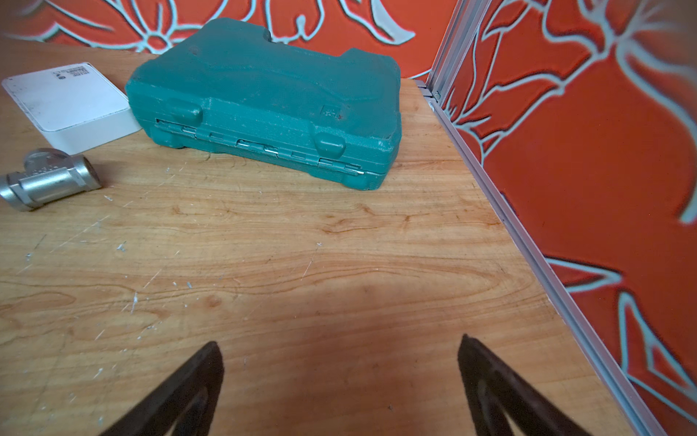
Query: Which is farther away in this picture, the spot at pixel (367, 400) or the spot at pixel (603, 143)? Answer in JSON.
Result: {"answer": "spot at pixel (603, 143)"}
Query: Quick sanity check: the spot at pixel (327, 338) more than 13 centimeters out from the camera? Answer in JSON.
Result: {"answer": true}
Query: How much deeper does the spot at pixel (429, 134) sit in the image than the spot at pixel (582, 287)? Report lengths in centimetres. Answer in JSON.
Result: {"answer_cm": 7.6}
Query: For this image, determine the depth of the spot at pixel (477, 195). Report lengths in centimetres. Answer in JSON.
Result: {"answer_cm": 27.2}
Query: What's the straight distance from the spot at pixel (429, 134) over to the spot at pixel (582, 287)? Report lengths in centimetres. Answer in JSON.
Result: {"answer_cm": 22.3}
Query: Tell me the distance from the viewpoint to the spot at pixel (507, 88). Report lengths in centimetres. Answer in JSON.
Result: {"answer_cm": 33.2}
